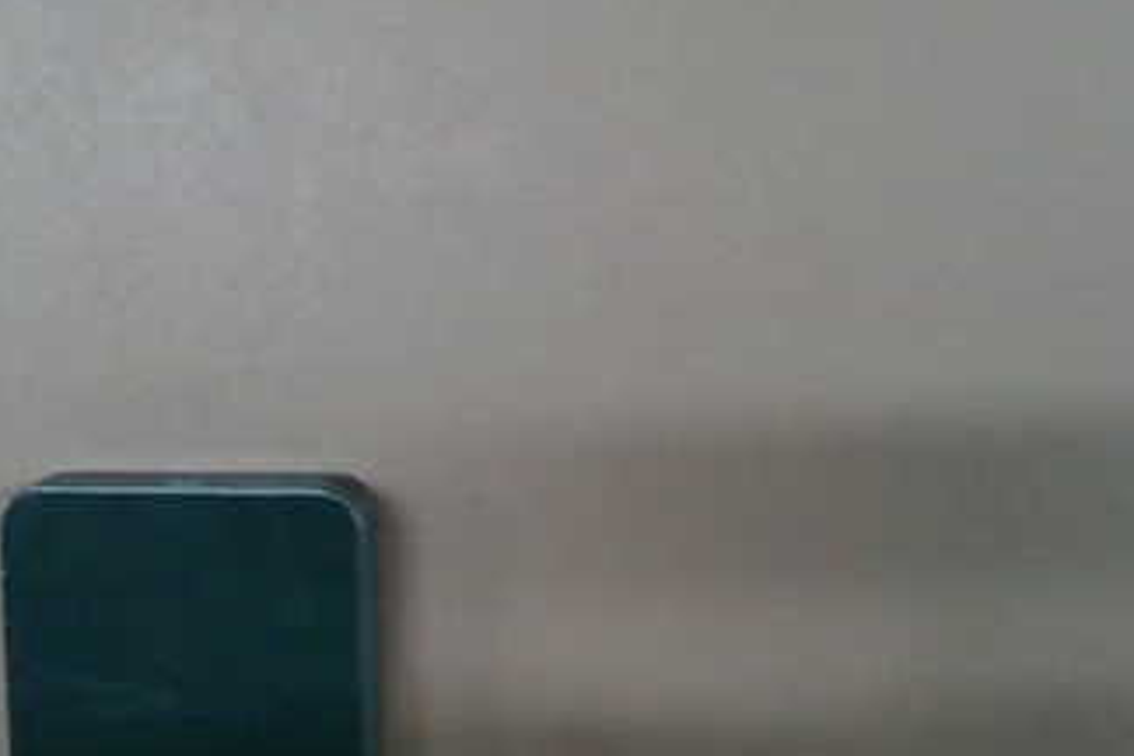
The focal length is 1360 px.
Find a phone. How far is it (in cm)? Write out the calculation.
Pixel: (194, 691)
Endpoints: (8, 694), (376, 694)
Apparent size = 376 - 8 = 368 px
Real size ≈ 7.2 cm
Distance from the camera = focal length × real size / apparent size = 1360 × 7.2 / 368 = 26.6 cm
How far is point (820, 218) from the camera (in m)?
0.251
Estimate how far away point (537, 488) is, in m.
0.262
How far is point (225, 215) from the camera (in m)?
0.266
